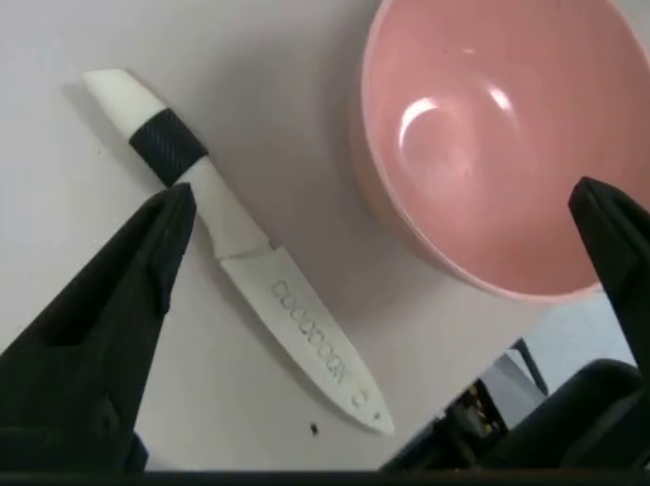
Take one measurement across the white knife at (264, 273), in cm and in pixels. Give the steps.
Actual size ≈ 20.4 cm
Endpoints: (111, 69), (384, 432)
Size in the image = √((384 − 111)² + (432 − 69)²) = 454 px
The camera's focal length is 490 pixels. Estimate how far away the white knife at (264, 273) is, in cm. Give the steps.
Distance from the camera = focal length × actual size ÷ size in the image = 490 × 20.4 ÷ 454 = 22.0 cm
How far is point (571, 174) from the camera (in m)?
0.25
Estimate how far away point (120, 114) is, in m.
0.20
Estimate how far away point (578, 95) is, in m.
0.24
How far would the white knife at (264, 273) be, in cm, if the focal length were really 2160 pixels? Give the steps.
Distance from the camera = focal length × actual size ÷ size in the image = 2160 × 20.4 ÷ 454 = 97.1 cm
